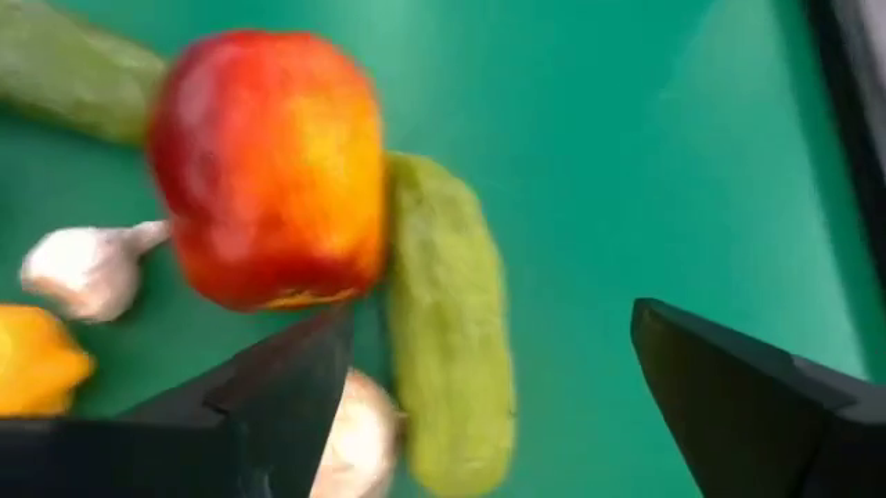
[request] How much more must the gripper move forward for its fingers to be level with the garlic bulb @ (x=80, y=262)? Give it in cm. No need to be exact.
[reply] 3cm
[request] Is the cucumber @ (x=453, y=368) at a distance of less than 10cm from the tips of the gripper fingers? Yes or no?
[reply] yes
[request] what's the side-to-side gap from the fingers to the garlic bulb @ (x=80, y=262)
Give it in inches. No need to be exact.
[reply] 5in left
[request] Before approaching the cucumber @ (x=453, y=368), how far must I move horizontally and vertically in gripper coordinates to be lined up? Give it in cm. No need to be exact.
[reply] 1cm left, then 4cm down
